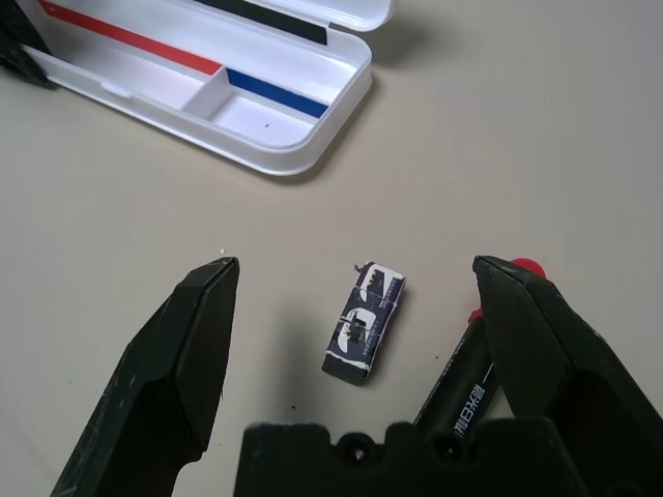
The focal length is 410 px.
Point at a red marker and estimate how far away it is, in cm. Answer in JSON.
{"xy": [472, 361], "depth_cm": 13.8}
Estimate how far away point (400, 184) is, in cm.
18.7
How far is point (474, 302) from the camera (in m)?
0.161
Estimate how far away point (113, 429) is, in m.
0.066
